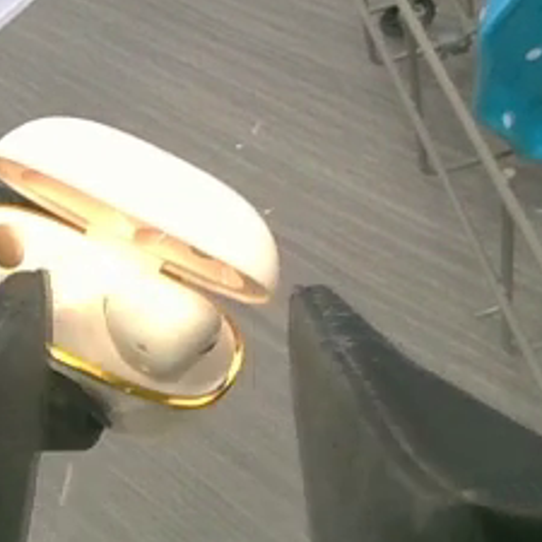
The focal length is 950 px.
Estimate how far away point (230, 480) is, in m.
0.450
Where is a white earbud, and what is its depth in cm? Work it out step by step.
Position in the image: (165, 328)
Edges: (128, 280), (194, 363)
Size in the image = √((194 − 128)² + (363 − 280)²) = 106 px
Physical size ≈ 1.7 cm
Distance from the camera = focal length × physical size ÷ size in the image = 950 × 1.7 ÷ 106 = 15.2 cm
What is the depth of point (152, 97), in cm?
62.7
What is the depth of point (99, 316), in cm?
15.0
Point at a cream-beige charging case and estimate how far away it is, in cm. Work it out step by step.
Position in the image: (143, 239)
Edges: (60, 369), (167, 154)
Size in the image = √((167 − 60)² + (369 − 154)²) = 240 px
Physical size ≈ 3.9 cm
Distance from the camera = focal length × physical size ÷ size in the image = 950 × 3.9 ÷ 240 = 15.4 cm
